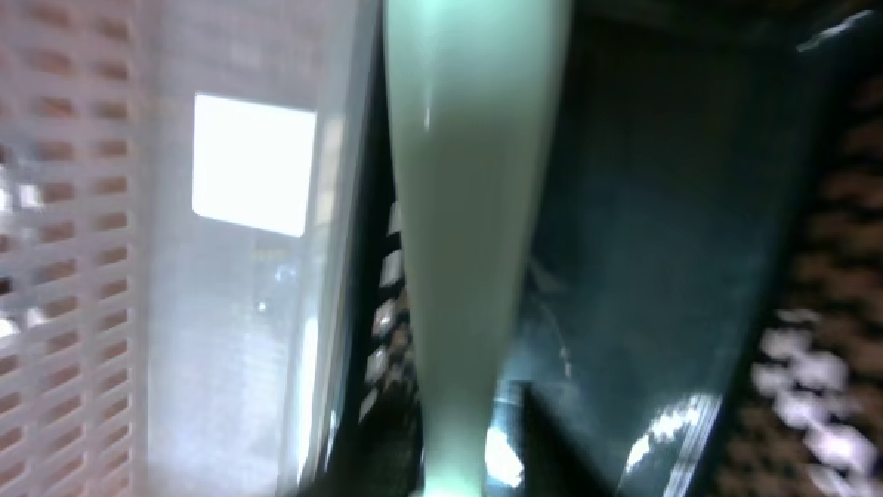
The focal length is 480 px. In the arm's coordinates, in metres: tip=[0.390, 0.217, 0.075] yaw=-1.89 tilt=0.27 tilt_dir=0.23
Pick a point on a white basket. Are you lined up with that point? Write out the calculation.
White basket: pixel (124, 274)
Going straight down, the gripper lands at: (494, 294)
Gap right in the image ≈ -0.154 m
Gap up in the image ≈ 0.000 m
Image right, in the arm's axes = (cos(yaw), sin(yaw)) = (cos(-1.89), sin(-1.89)) = (-0.314, -0.949)
Image up, in the arm's axes = (-sin(yaw), cos(yaw)) = (0.949, -0.314)
Move = gap right × image right + gap up × image up = -0.154 × (-0.314, -0.949) + 0.000 × (0.949, -0.314) = (0.048, 0.146) m
New position = tip + move = (0.390, 0.217) + (0.048, 0.146) = (0.438, 0.363) m
Distance to move = √(0.048² + 0.146²) = 0.154 m
Lined up (within 0.02 m)? 0.154 ≥ 0.02, so no
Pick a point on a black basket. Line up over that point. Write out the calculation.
Black basket: pixel (672, 274)
Going straight down, the gripper lands at: (494, 294)
Gap right in the image ≈ 0.061 m
Gap up in the image ≈ 0.010 m
Image right, in the arm's axes = (cos(yaw), sin(yaw)) = (cos(-1.89), sin(-1.89)) = (-0.314, -0.949)
Image up, in the arm's axes = (-sin(yaw), cos(yaw)) = (0.949, -0.314)
Move = gap right × image right + gap up × image up = 0.061 × (-0.314, -0.949) + 0.010 × (0.949, -0.314) = (-0.010, -0.061) m
New position = tip + move = (0.390, 0.217) + (-0.010, -0.061) = (0.380, 0.156) m
Distance to move = √((-0.010)² + (-0.061)²) = 0.062 m
Lined up to begin with (within 0.02 m)? 0.062 ≥ 0.02, so no
